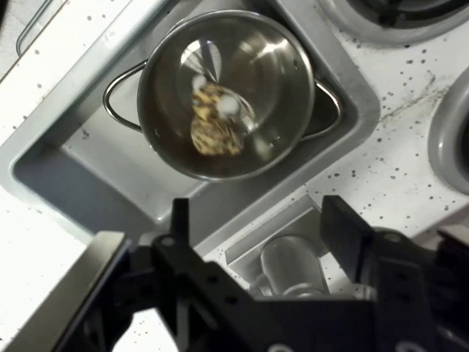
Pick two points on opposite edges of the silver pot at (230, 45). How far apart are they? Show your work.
Actual size ≈ 12.1 cm
Edges: (158, 153), (293, 36)
Size in pixels = √((293 − 158)² + (153 − 36)²) = 179 px
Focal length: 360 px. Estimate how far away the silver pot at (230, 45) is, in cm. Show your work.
Distance from the camera = focal length × actual size ÷ size in pixels = 360 × 12.1 ÷ 179 = 24.3 cm
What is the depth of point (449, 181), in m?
0.28
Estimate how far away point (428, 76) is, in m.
0.25
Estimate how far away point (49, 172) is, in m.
0.29
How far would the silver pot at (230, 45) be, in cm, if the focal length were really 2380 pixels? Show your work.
Distance from the camera = focal length × actual size ÷ size in pixels = 2380 × 12.1 ÷ 179 = 160.9 cm
